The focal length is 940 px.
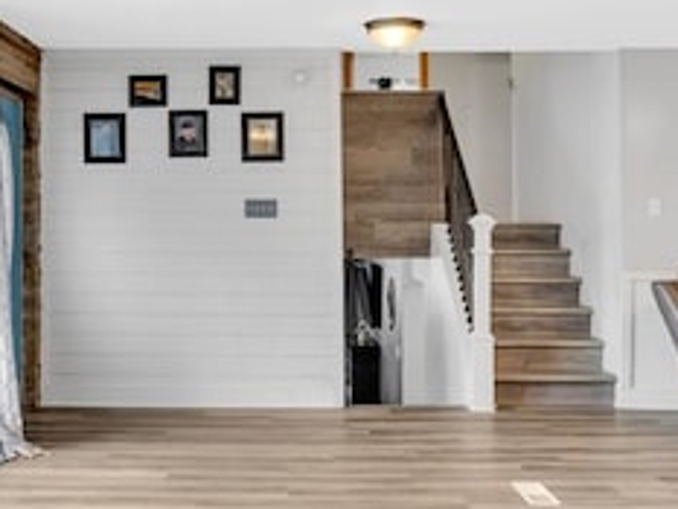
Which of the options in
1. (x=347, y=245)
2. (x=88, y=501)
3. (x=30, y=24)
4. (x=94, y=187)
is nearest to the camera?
(x=88, y=501)

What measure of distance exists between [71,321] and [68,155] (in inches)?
45.2

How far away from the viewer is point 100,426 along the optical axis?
5.82 meters

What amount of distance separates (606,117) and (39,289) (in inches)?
164

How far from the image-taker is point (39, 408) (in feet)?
20.5

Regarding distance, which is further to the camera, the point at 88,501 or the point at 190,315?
the point at 190,315

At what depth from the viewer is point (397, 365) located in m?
8.65

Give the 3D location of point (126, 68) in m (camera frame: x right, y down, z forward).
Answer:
(-1.48, -1.30, 6.36)

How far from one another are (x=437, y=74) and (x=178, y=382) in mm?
4931

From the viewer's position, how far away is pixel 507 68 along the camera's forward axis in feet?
32.0

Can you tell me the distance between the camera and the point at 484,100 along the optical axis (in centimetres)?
982

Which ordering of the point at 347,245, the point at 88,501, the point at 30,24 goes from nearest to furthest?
the point at 88,501 < the point at 30,24 < the point at 347,245

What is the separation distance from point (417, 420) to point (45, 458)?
2.37m

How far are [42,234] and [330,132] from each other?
6.93 ft

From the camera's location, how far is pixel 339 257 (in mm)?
6491

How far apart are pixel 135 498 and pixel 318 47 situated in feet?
10.7

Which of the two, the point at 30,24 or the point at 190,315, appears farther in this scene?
the point at 190,315

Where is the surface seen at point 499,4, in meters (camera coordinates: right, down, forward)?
(0.85, -1.36, 5.15)

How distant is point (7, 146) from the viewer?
17.6 ft

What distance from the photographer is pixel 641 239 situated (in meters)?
6.66

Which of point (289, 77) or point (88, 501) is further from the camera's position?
point (289, 77)

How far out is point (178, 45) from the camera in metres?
6.07

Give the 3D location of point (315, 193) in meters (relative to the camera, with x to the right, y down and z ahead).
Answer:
(-0.18, -0.43, 6.49)
